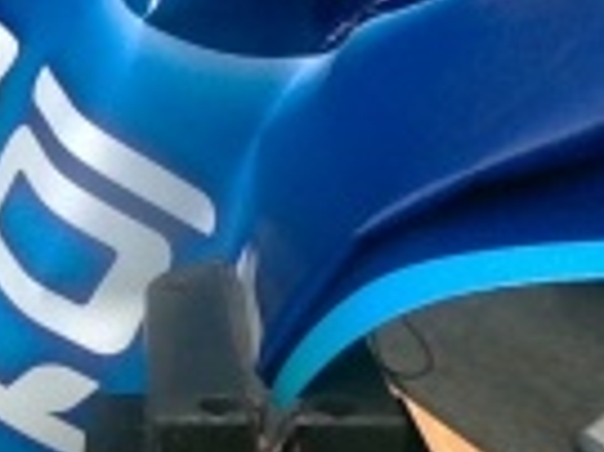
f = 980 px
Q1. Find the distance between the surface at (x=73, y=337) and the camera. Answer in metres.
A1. 0.117 metres

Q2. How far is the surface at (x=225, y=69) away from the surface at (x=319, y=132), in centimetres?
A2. 1.3 centimetres

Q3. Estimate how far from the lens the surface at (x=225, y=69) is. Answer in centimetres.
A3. 10.3 centimetres

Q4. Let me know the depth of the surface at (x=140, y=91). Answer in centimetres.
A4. 10.5 centimetres

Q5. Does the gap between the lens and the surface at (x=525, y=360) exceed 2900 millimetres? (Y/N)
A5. N

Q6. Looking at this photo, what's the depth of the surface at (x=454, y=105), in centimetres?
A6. 8.8 centimetres

